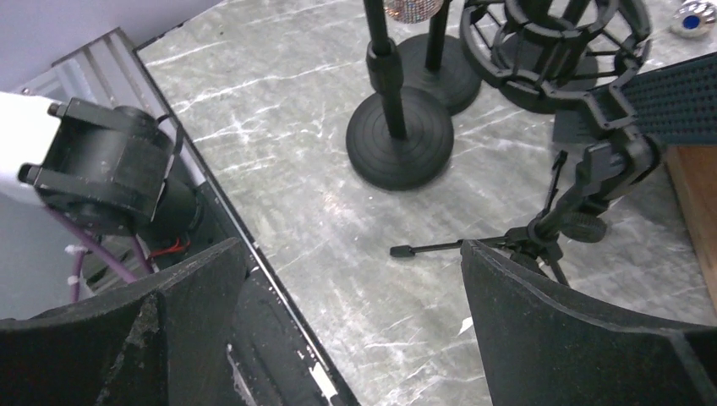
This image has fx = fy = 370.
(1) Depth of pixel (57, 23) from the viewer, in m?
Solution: Around 0.445 m.
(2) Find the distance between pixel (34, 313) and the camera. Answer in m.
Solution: About 0.352 m from the camera.
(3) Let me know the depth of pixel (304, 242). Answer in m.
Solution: Its depth is about 0.360 m.
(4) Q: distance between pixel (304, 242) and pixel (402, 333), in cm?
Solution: The distance is about 12.5 cm.
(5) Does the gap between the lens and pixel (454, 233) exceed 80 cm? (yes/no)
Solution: no
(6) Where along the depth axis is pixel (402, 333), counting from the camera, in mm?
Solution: 321 mm.
